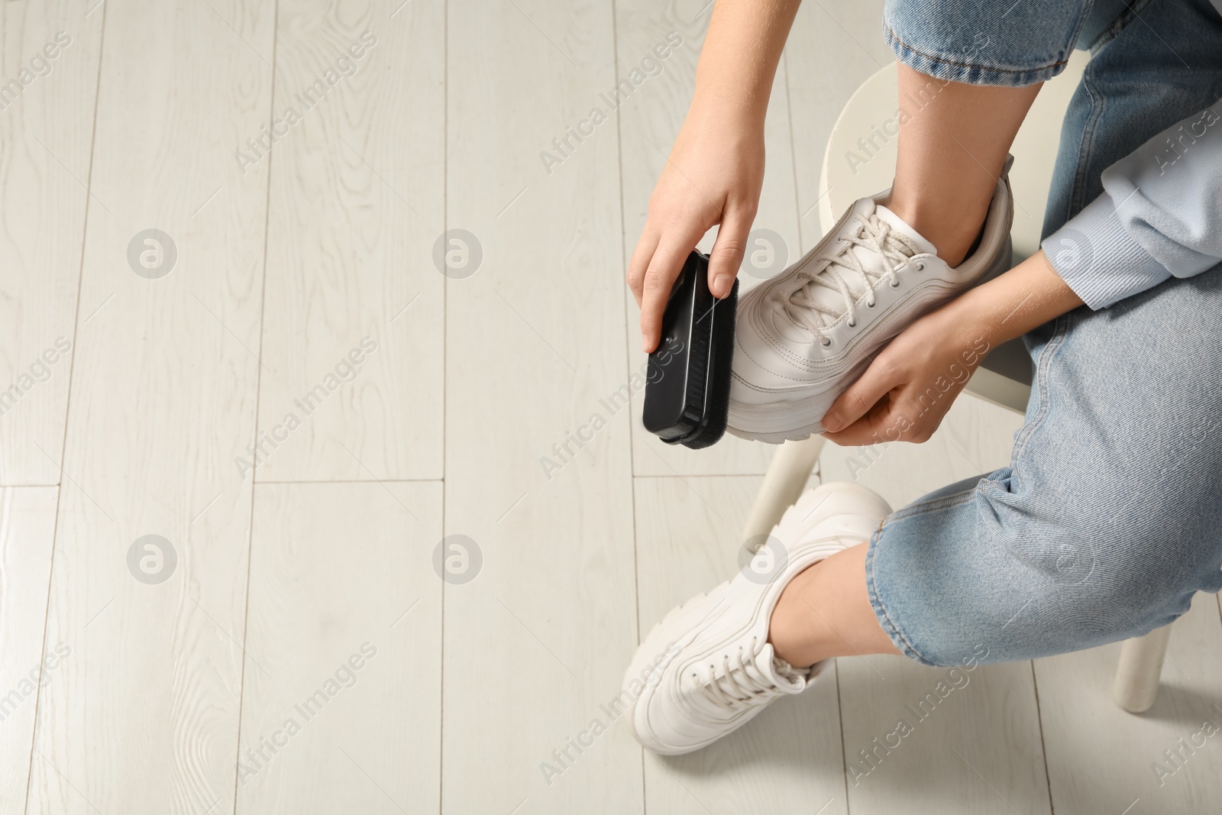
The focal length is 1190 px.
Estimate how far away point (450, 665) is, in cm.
119.1
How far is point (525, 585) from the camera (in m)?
1.218
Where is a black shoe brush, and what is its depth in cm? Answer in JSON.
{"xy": [693, 362], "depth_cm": 82.4}
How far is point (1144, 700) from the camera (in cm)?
116.8
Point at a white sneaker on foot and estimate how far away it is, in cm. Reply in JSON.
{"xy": [846, 313], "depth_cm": 84.7}
